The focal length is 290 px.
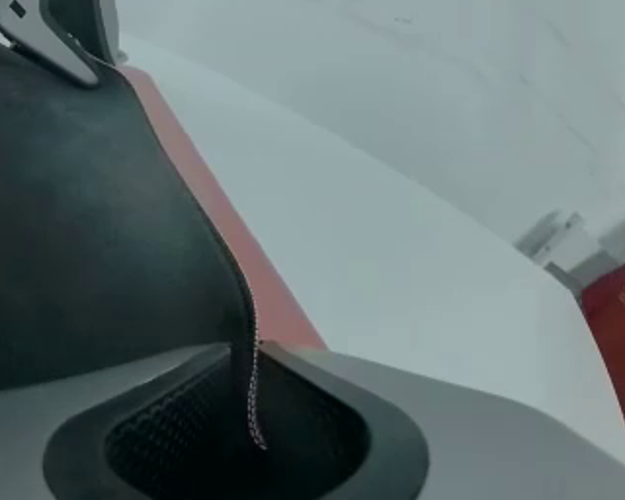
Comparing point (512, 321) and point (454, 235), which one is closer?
point (512, 321)

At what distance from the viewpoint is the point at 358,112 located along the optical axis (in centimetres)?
46.9

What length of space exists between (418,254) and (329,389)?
238 mm

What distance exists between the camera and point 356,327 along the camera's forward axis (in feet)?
0.623

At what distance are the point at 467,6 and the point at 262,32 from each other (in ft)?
1.074

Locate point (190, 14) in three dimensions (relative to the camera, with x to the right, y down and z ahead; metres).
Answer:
(-0.192, -0.392, 0.366)

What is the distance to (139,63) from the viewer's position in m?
0.285

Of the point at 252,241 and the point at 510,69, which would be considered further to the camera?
the point at 510,69

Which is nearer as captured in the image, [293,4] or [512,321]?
[512,321]

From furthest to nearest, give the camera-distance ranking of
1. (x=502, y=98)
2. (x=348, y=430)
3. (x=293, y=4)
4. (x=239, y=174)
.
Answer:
(x=502, y=98) > (x=293, y=4) > (x=239, y=174) > (x=348, y=430)

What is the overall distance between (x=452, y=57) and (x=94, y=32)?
486 mm

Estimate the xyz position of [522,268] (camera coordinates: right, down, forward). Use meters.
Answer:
(0.321, 0.037, 0.425)

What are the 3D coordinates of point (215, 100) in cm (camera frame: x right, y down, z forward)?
(-11.3, -17.9, 31.0)

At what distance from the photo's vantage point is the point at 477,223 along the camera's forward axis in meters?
0.455

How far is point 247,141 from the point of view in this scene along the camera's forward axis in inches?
10.86

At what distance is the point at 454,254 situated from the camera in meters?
0.334

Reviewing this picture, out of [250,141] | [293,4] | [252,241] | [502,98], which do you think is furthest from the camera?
[502,98]

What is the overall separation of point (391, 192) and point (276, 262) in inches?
8.98

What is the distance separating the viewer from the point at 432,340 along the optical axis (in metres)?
0.218

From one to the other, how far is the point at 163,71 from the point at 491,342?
47.2cm

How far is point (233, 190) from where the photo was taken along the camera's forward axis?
0.214 meters

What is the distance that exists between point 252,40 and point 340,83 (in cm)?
16.3

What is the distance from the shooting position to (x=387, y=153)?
1.686ft
